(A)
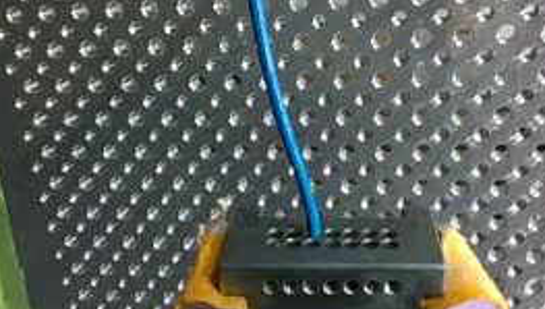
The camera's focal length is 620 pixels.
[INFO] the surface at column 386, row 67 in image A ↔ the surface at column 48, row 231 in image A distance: 24.0cm
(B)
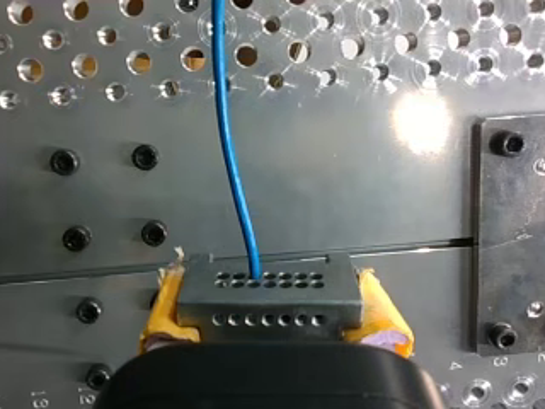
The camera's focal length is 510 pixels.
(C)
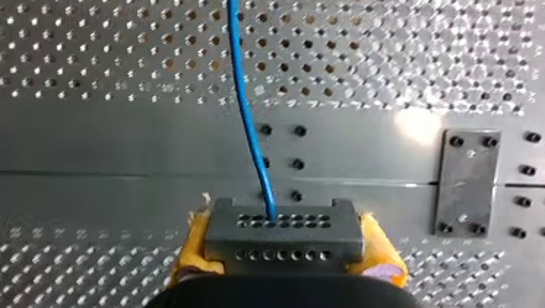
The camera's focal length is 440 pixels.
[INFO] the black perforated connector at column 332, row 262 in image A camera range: 11.1cm
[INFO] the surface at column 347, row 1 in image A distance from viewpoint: 30.7cm
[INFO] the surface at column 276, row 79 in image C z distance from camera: 38.7cm
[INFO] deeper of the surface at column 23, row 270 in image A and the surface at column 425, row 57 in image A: the surface at column 23, row 270 in image A
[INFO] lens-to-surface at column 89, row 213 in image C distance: 40.3cm
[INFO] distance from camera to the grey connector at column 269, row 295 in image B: 11.1cm
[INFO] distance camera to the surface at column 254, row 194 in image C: 40.3cm
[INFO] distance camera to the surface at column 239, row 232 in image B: 20.7cm
